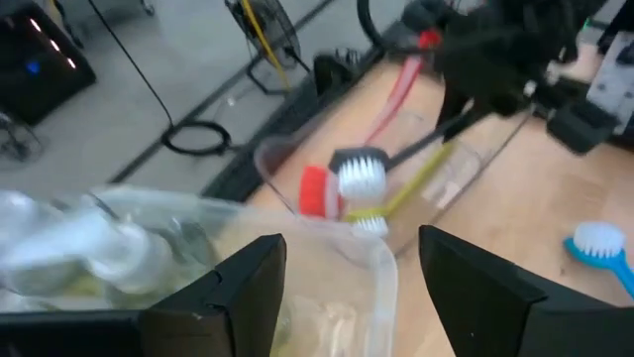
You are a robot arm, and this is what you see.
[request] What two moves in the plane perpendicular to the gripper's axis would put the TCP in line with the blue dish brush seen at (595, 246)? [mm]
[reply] right 254 and down 107
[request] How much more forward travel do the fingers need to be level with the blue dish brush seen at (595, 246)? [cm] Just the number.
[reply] 16.9
